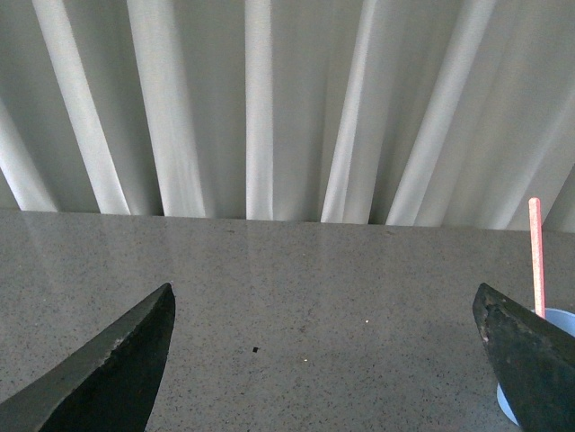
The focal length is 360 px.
How far is it, along the gripper's heading, from the fingertips to the blue cup near [558, 317], in m? Number only.
0.164
In end-effector terms, how much left/right and up/down until the tool tip points at the blue cup near [558, 317], in m?
right 0.244 / down 0.173
